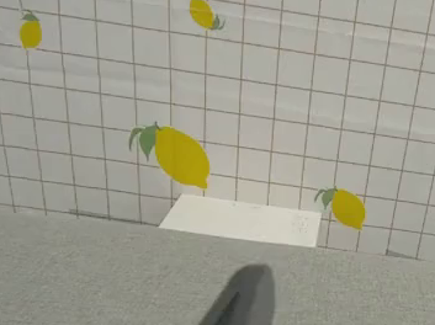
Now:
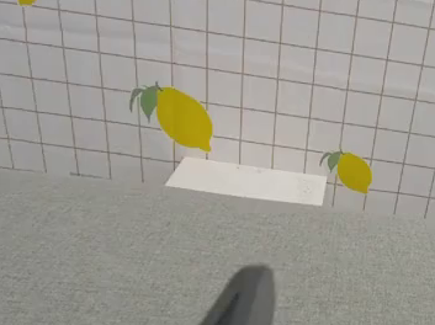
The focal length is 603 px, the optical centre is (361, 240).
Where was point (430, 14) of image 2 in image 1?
[421, 57]
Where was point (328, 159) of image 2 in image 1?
[323, 196]
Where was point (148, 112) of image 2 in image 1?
[147, 151]
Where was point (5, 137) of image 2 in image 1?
[6, 174]
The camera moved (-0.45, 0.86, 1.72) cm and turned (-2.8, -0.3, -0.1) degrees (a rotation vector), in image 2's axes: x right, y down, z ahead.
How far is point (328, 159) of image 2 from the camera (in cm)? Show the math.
Match in image 1: (323, 196)
Lens distortion: small
Without the rotation = (323, 196) rotated by (2.8, 0.3, 0.1) degrees = (326, 166)
Disparity in y = 166 − 159 = 7 px, too small to triangulate
Depth ≈ 91.9 cm
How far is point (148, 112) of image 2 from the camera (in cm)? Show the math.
Match in image 1: (147, 151)
Lens distortion: small
Without the rotation = (147, 151) rotated by (2.8, 0.3, 0.1) degrees = (149, 120)
Disparity in y = 120 − 112 = 8 px, too small to triangulate
Depth ≈ 88.4 cm
